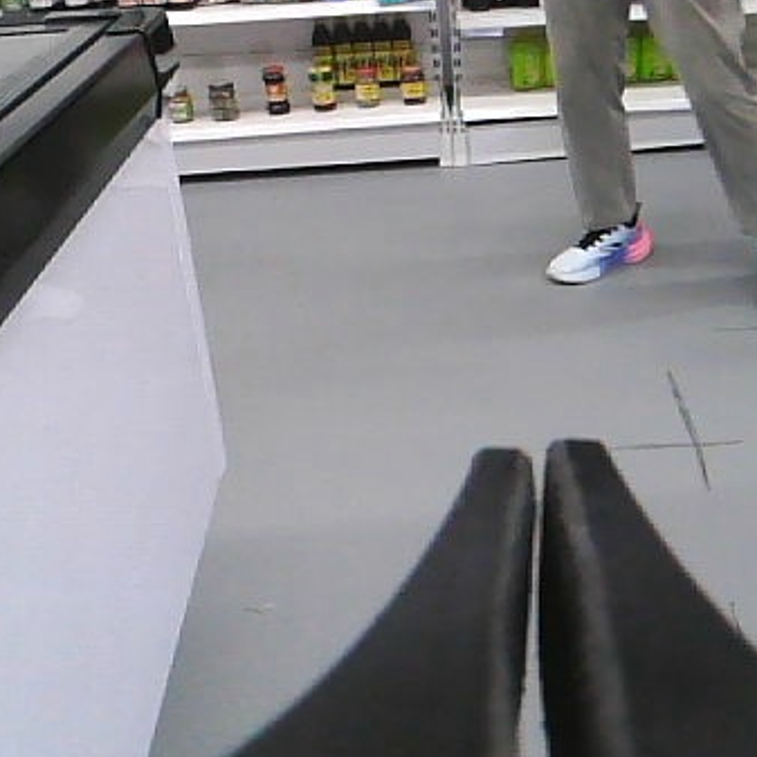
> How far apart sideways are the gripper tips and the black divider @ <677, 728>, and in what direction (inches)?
right 0.3
